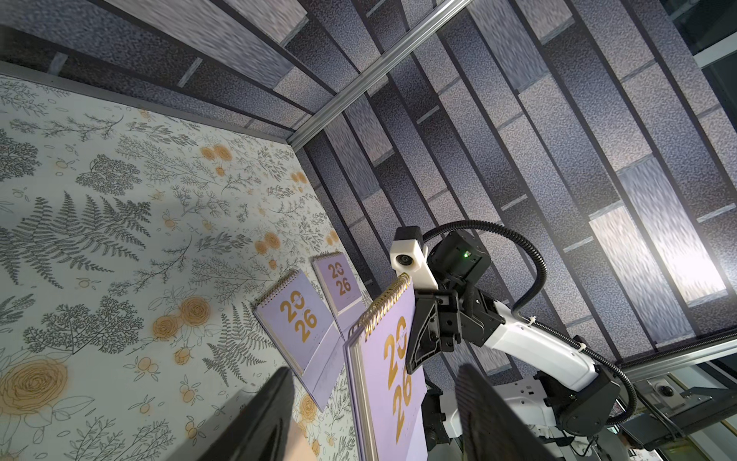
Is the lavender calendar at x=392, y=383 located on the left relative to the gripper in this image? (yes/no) no
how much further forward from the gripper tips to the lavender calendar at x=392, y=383 6.2 centimetres
